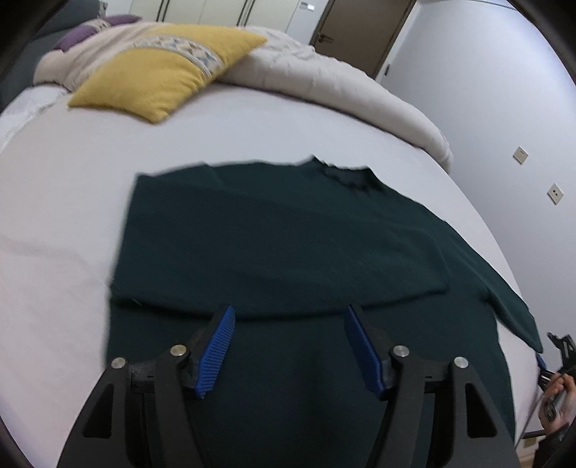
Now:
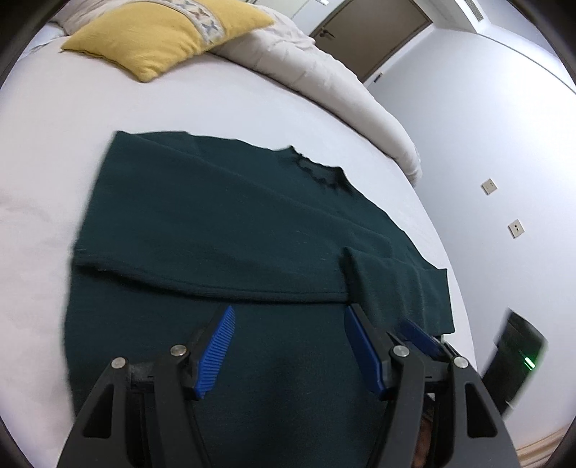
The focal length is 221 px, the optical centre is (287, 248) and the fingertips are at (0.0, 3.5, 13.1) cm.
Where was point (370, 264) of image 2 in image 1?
[410, 261]
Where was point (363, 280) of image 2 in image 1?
[403, 280]
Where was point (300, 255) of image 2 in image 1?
[333, 264]
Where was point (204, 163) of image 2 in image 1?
[223, 191]
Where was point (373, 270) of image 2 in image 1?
[413, 267]
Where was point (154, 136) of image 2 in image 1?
[175, 172]
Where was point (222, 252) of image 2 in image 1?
[251, 272]
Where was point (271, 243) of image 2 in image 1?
[302, 257]
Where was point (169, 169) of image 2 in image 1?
[192, 201]
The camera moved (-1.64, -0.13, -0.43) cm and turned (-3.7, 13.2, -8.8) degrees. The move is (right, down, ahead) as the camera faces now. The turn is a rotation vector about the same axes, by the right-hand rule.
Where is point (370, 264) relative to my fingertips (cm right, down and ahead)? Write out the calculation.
Match in image 1: (410, 261)
Lens distortion: too large to triangulate
Depth by eye ≈ 22.3 cm
Right of the camera ≈ 8.8 cm
Down from the camera ≈ 1.7 cm
Offset = (right, down, depth) - fingertips = (8.8, 1.7, 22.3) - (0.0, 3.5, 13.1) = (8.8, -1.8, 9.2) cm
Would the fingertips close on that exact spot? no
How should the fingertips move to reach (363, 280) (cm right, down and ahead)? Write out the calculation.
Match in image 1: (403, 280)
Lens distortion: too large to triangulate
Depth by eye ≈ 20.7 cm
Right of the camera ≈ 7.5 cm
Down from the camera ≈ 3.2 cm
Offset = (right, down, depth) - fingertips = (7.5, 3.2, 20.7) - (0.0, 3.5, 13.1) = (7.5, -0.3, 7.6) cm
Would the fingertips close on that exact spot? no
